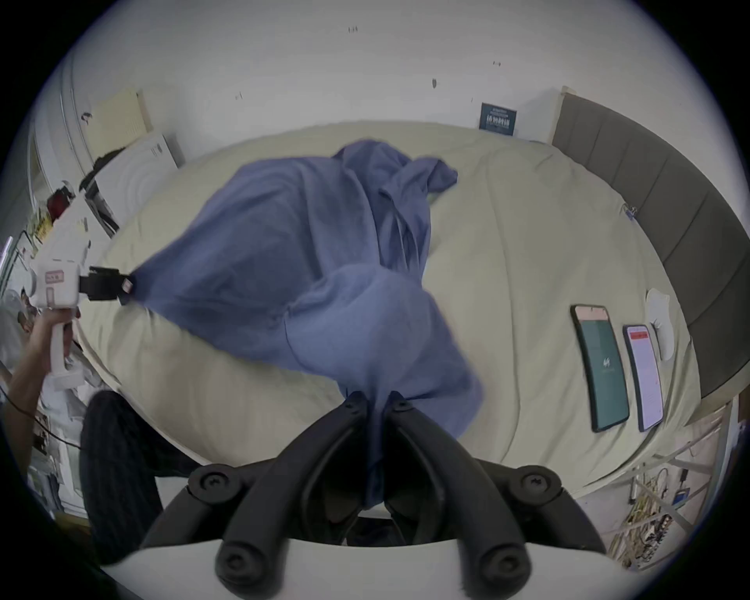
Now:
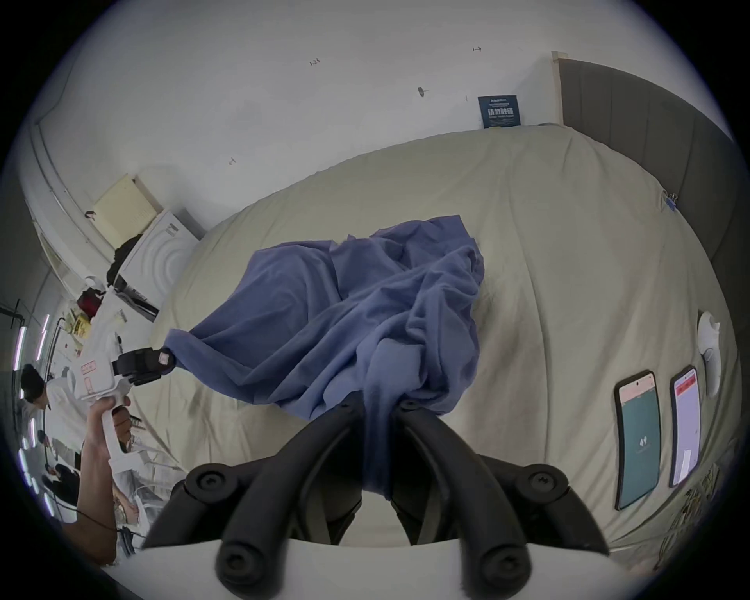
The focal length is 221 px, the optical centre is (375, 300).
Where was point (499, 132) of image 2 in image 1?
[491, 134]
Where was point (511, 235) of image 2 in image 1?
[482, 187]
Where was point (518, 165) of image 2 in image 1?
[499, 154]
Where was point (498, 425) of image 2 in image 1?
[465, 304]
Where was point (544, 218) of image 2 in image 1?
[512, 186]
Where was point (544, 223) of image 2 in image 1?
[511, 188]
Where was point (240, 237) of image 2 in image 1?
[226, 161]
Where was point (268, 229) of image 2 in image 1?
[258, 156]
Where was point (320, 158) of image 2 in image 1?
[322, 114]
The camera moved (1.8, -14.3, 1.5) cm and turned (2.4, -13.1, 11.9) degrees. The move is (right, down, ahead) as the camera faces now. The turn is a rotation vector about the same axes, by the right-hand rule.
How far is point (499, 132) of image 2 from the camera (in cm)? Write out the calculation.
Same point in image 1: (491, 134)
Lens distortion: too large to triangulate
Depth by eye ≈ 54.6 cm
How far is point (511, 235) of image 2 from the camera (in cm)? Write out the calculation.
Same point in image 1: (482, 187)
Lens distortion: too large to triangulate
Depth by eye ≈ 29.9 cm
